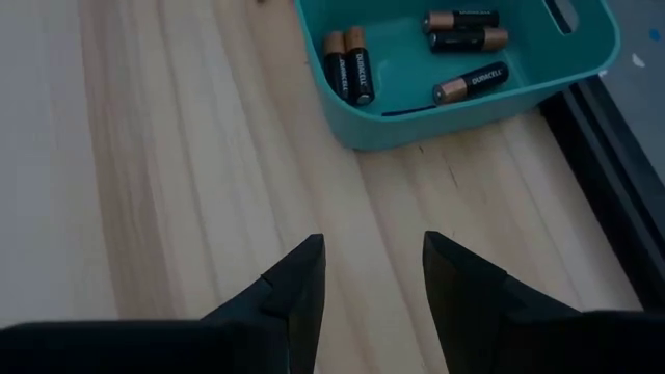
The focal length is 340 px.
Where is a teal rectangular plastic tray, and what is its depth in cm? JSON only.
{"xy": [551, 57], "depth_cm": 19.5}
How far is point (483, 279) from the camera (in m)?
0.071
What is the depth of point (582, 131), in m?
0.197
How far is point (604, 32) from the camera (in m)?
0.168
